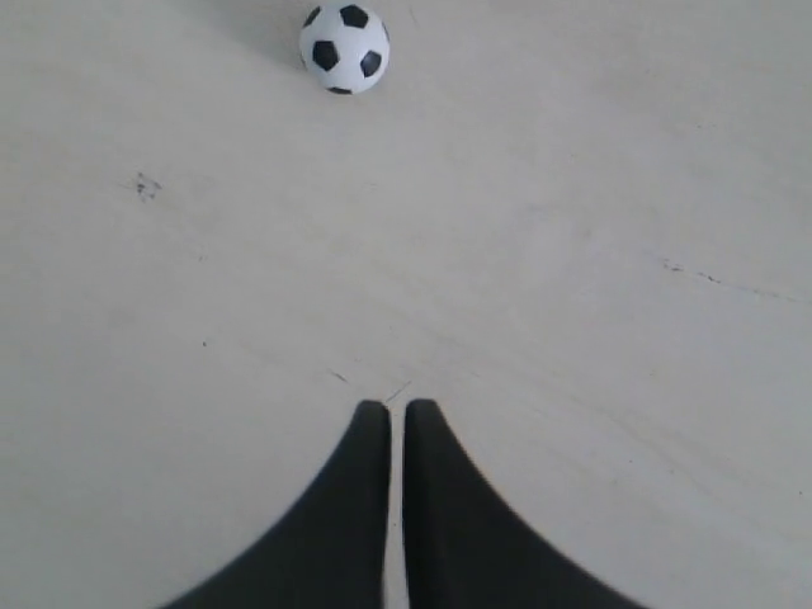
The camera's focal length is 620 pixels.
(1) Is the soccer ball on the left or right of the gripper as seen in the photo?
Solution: I'd say left.
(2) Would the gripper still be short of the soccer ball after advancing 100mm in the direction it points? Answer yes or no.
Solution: Yes
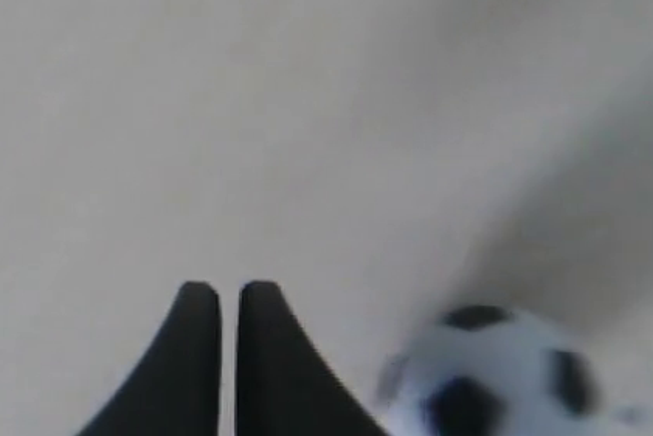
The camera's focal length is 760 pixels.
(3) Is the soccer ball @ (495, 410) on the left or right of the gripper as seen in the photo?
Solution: I'd say right.
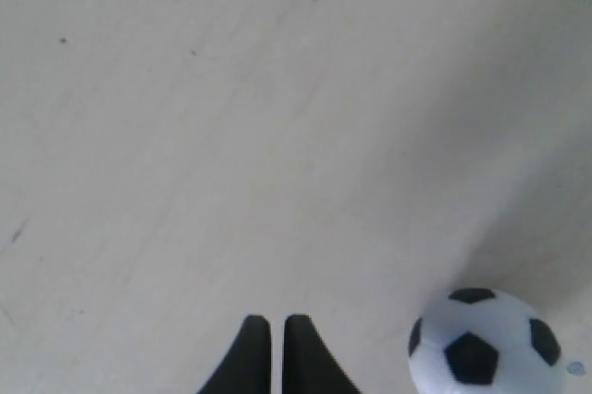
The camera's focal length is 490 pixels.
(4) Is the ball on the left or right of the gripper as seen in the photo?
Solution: I'd say right.
